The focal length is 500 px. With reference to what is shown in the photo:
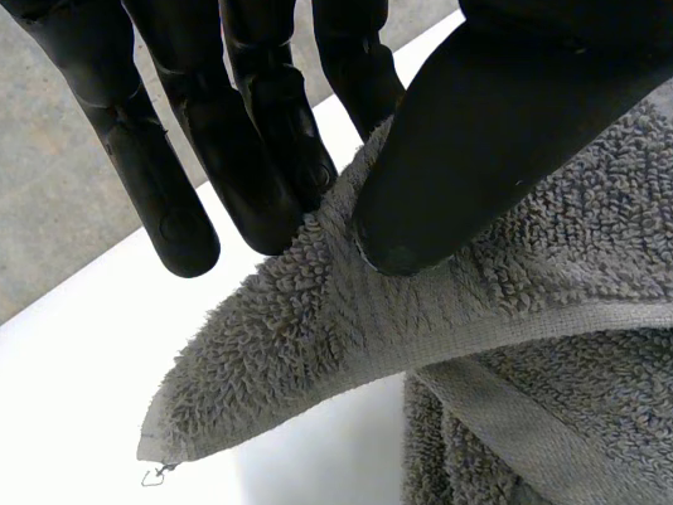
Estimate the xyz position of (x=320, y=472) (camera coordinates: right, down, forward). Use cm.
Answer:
(-0.8, 11.1, 24.7)

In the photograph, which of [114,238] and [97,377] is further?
[114,238]

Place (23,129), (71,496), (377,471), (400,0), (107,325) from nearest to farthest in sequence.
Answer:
(377,471), (71,496), (107,325), (23,129), (400,0)

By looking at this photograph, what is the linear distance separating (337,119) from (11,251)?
1.443ft

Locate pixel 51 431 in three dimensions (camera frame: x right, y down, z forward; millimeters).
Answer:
(-226, 142, 383)

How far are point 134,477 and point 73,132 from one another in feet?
1.48

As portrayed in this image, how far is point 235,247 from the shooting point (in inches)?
19.38

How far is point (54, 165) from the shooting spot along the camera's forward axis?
59.3 centimetres

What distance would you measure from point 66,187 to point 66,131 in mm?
67

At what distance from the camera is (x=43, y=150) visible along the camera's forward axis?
0.58 m

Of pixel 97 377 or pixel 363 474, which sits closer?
pixel 363 474

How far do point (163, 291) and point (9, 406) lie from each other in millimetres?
171

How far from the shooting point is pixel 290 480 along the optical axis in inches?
9.88

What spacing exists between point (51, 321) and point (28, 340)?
1.17 inches

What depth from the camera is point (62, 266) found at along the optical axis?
63.2 centimetres

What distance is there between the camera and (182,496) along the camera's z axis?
0.27 m

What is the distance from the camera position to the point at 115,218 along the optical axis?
64.4 cm

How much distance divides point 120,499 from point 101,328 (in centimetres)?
23.0

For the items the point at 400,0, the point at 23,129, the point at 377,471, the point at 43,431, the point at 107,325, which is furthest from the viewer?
the point at 400,0

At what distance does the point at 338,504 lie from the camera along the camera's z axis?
23.0cm

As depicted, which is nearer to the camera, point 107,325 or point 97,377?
point 97,377

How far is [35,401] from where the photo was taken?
43.1 cm

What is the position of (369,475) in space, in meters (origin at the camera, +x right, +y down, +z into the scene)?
(0.016, 0.107, 0.235)
